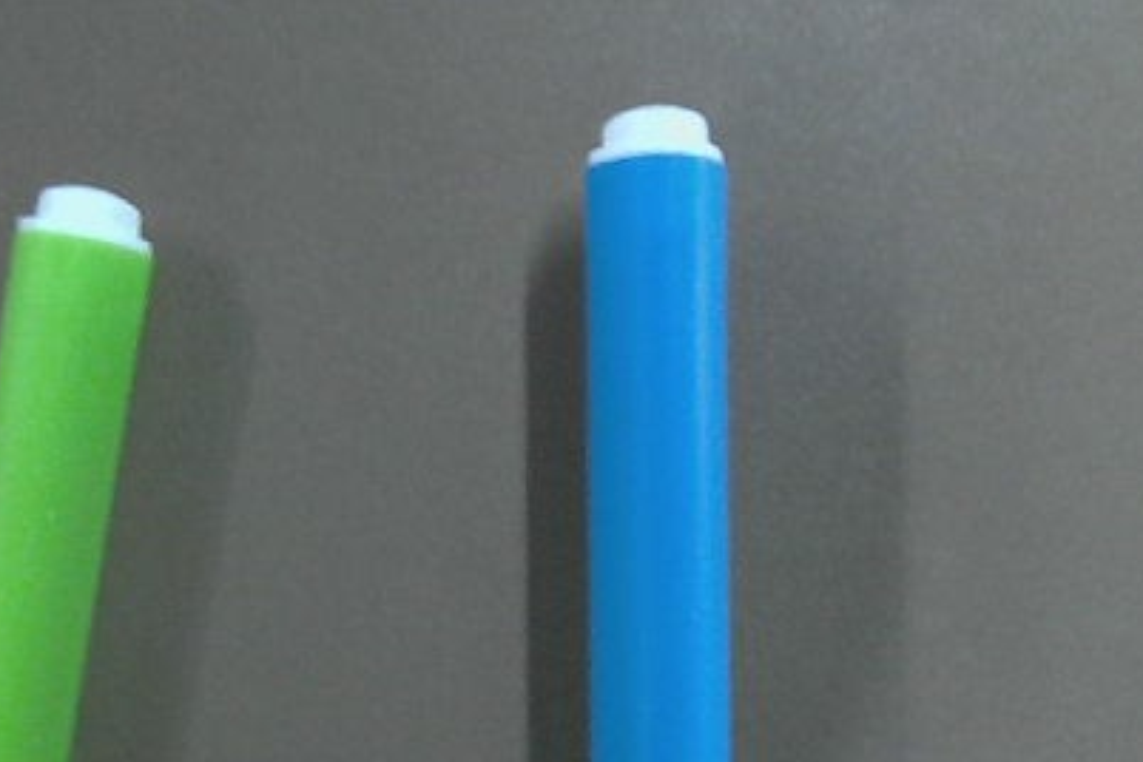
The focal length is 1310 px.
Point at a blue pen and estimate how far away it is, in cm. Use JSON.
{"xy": [655, 186], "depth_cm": 14.0}
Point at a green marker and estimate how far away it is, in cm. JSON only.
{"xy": [81, 265], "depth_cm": 15.0}
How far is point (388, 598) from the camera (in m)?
0.163
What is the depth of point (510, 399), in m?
0.165
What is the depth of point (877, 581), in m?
0.166
